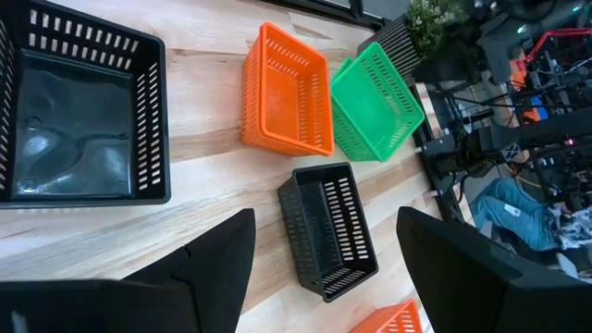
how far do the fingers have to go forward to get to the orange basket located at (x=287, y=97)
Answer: about 36.7 centimetres
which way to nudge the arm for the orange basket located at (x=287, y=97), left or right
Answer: left
